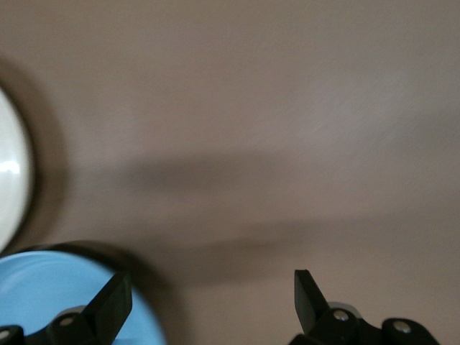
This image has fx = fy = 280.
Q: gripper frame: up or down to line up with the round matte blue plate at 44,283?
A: down
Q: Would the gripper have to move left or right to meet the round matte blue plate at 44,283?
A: left
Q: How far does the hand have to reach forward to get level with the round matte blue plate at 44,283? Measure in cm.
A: roughly 8.1 centimetres
